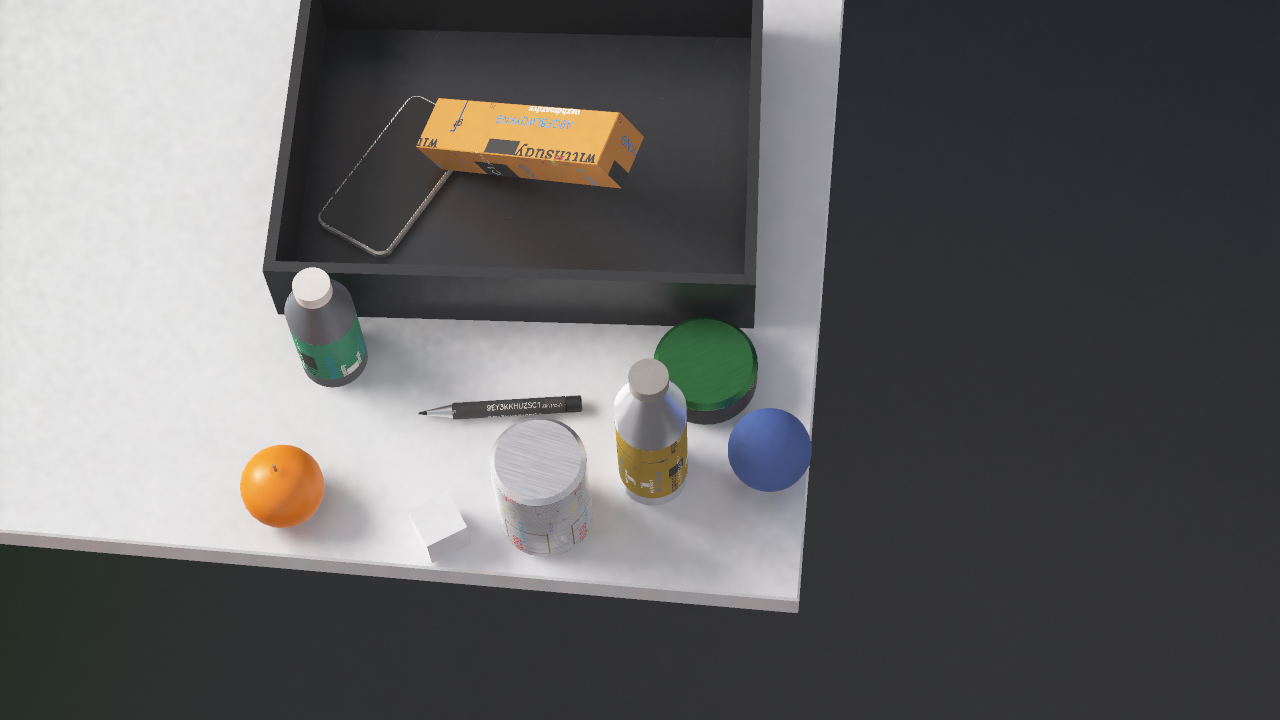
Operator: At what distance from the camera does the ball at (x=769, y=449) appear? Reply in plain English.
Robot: Looks like 1.75 m.
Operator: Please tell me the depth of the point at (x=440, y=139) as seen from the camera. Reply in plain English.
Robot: Somewhere near 1.89 m.
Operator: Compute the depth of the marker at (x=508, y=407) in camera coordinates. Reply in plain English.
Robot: The depth is 1.82 m.
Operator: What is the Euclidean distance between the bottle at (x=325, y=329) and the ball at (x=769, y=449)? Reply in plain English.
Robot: About 0.36 m apart.
